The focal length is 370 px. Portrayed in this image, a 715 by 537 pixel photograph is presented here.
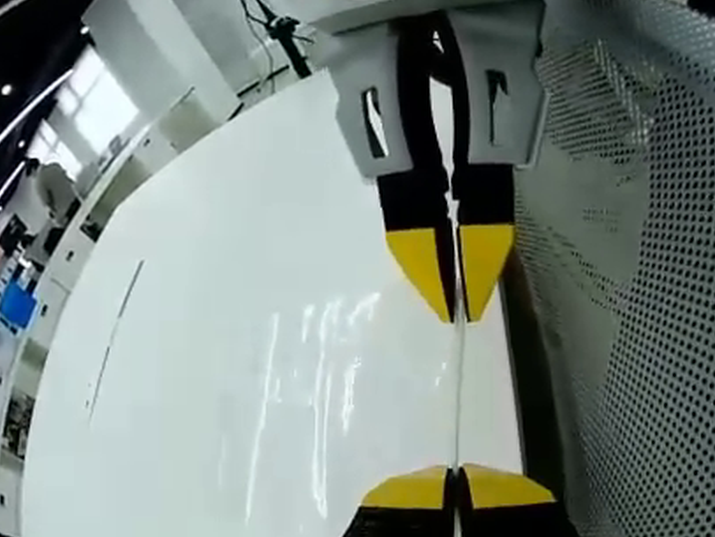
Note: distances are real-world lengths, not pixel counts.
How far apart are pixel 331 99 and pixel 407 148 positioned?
0.513 metres

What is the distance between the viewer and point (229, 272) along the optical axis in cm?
39.6

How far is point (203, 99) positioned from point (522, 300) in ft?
13.939

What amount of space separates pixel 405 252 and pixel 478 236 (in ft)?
0.096

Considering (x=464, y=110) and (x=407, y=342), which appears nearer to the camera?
(x=464, y=110)

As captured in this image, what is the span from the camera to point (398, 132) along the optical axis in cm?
13.0

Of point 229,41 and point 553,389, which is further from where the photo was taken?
point 229,41

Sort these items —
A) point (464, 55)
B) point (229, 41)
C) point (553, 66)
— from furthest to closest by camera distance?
1. point (229, 41)
2. point (553, 66)
3. point (464, 55)

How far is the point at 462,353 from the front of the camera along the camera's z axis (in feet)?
0.654

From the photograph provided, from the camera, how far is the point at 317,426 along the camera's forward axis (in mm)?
227

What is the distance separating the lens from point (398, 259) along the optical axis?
0.149 metres

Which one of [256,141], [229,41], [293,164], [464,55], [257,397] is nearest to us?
[464,55]

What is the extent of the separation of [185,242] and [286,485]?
0.418 metres

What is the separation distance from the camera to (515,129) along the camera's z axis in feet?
0.367

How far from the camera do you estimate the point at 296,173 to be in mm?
456

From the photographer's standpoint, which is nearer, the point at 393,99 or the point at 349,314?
the point at 393,99

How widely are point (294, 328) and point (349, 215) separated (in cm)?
11.6

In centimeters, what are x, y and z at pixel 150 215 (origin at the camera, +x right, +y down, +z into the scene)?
(-48.5, -12.5, 76.2)

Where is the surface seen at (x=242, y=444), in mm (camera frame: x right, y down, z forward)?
(-93, 127, 250)

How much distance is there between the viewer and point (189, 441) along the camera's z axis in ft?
0.926

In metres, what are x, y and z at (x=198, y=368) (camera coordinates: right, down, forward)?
(-0.159, 0.091, 0.330)

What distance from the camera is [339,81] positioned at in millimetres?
129

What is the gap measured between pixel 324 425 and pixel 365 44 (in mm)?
210
